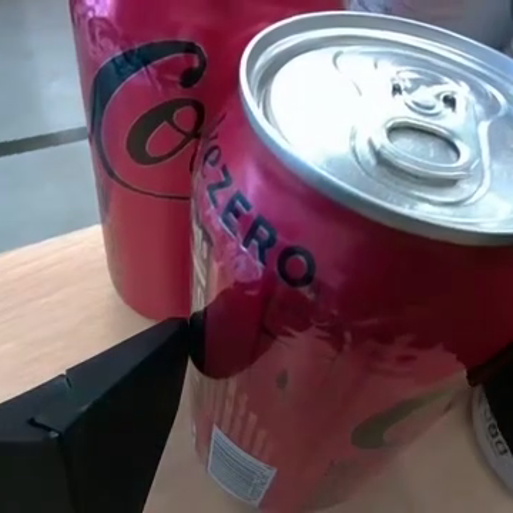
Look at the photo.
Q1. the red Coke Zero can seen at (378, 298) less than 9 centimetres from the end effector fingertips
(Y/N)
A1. Y.

